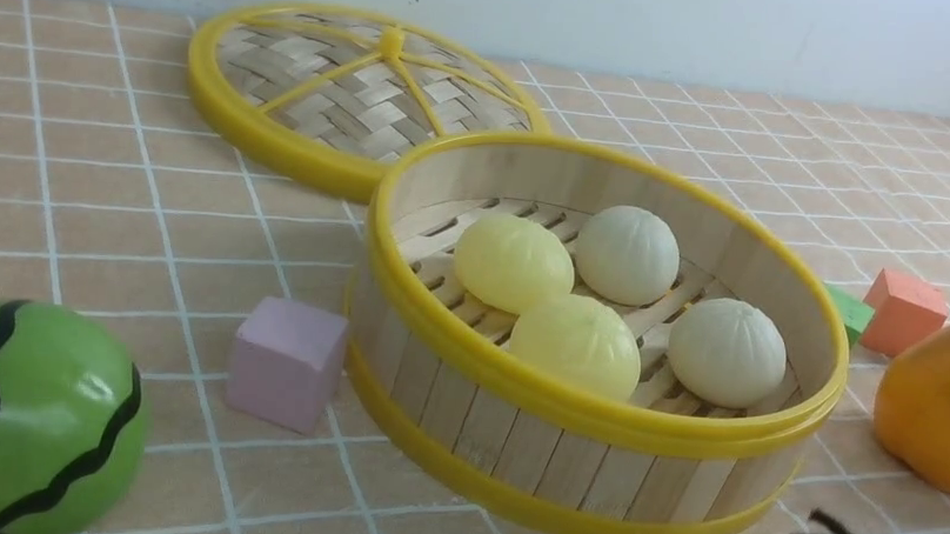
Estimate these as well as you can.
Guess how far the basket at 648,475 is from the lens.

The basket at 648,475 is at a depth of 39.4 cm.

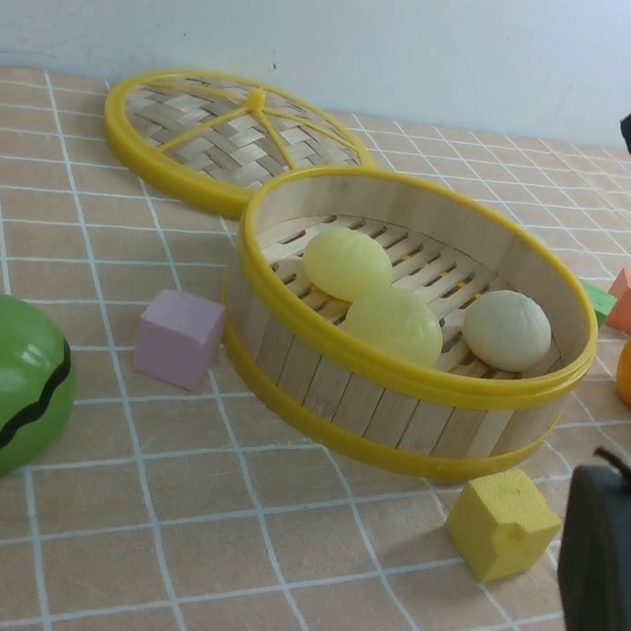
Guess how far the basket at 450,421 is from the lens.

The basket at 450,421 is at a depth of 39.2 cm.

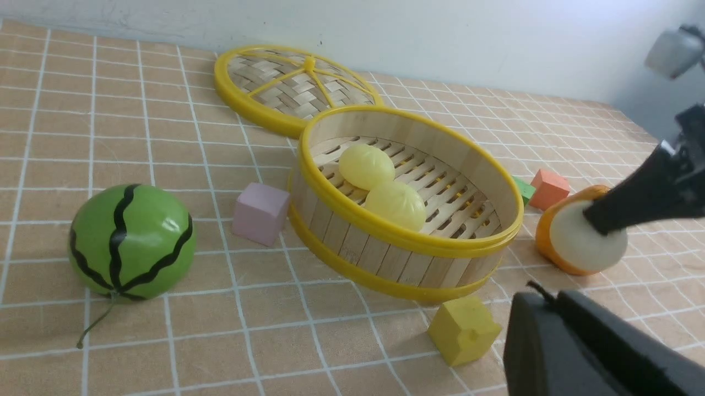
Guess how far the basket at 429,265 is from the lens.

The basket at 429,265 is at a depth of 39.3 cm.

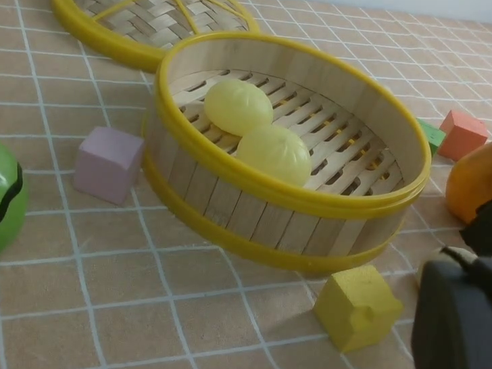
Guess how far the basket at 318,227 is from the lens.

The basket at 318,227 is at a depth of 39.1 cm.

